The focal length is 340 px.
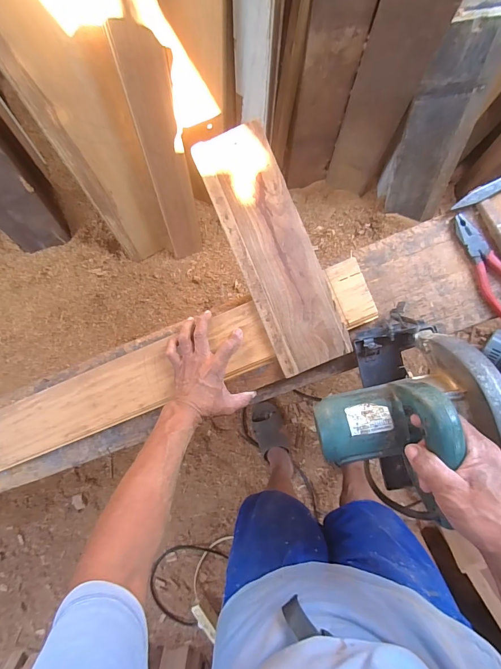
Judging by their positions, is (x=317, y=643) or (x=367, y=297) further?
(x=367, y=297)

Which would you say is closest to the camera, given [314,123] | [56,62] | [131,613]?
[131,613]

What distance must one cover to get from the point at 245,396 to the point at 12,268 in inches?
30.90

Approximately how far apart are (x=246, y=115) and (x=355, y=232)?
48.0cm

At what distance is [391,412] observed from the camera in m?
0.424

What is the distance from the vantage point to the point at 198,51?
1.907 ft

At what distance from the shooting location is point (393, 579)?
0.538 m

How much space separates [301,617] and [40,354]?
2.840 feet

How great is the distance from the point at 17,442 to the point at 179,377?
330 mm

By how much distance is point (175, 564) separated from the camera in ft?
4.101

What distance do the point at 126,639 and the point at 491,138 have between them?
1.181 meters

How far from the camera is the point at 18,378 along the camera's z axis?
913mm

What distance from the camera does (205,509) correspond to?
123.7 centimetres

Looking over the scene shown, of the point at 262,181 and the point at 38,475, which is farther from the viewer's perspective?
the point at 38,475

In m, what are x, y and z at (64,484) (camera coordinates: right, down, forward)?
(-0.721, 0.583, 1.331)

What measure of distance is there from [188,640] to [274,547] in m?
0.992

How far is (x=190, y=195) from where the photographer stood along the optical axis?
2.711ft

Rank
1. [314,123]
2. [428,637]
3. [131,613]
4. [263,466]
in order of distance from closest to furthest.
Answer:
[131,613] < [428,637] < [314,123] < [263,466]

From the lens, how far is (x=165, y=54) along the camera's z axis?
576 millimetres

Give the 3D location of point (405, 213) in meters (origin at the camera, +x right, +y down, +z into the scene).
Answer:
(0.440, -0.342, 0.972)

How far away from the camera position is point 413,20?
54.6 cm

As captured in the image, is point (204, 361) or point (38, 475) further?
point (38, 475)

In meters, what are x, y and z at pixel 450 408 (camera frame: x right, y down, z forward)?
(0.201, 0.074, 0.344)
